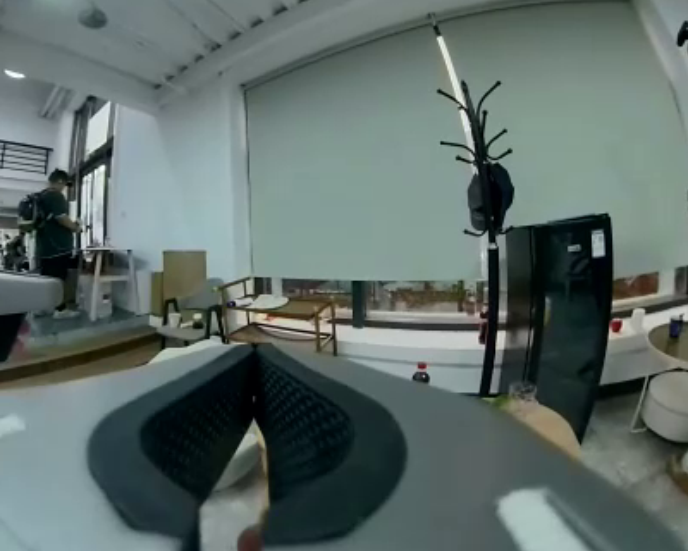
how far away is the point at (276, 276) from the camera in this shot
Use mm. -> 2010 millimetres.
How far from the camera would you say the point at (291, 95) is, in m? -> 1.70 metres.
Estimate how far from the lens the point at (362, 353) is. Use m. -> 1.69 metres.
